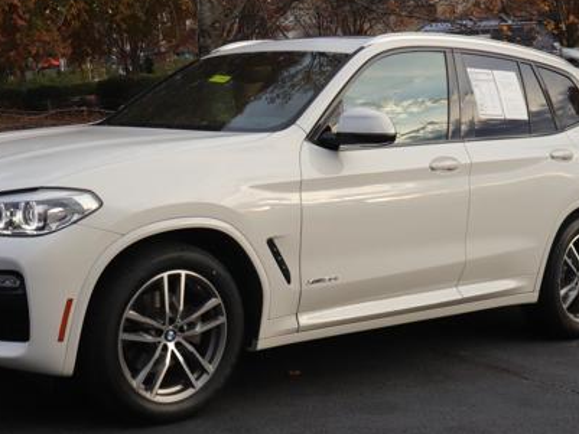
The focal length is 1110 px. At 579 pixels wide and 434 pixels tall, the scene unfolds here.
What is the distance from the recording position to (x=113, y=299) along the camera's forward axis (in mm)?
4510

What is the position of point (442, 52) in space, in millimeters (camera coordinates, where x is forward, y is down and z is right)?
(5956, -878, 816)

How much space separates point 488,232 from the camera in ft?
19.4

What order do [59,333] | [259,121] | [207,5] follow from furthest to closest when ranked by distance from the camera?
[207,5] > [259,121] > [59,333]

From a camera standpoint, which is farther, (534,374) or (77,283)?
(534,374)

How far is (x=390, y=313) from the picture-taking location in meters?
5.49

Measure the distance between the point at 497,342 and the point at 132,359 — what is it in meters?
2.73

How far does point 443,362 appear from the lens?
6.18 metres

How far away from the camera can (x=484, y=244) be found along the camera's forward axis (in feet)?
19.4

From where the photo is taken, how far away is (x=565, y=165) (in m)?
6.38

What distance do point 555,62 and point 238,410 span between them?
3.02 m

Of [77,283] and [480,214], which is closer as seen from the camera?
[77,283]

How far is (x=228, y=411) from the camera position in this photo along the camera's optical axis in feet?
16.9

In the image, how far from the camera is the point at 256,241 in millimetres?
4897

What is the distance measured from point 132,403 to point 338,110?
5.63 feet

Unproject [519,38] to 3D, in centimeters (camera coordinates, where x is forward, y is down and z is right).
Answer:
(1938, -310, 397)

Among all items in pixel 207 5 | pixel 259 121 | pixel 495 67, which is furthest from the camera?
pixel 207 5

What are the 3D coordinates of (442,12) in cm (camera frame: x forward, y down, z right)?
(1591, -292, 218)

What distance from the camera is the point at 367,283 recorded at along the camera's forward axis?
5344 millimetres

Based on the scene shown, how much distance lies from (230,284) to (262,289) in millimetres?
185

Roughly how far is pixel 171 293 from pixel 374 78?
1616mm

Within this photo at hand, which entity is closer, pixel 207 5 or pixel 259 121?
pixel 259 121

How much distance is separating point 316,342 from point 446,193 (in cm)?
143
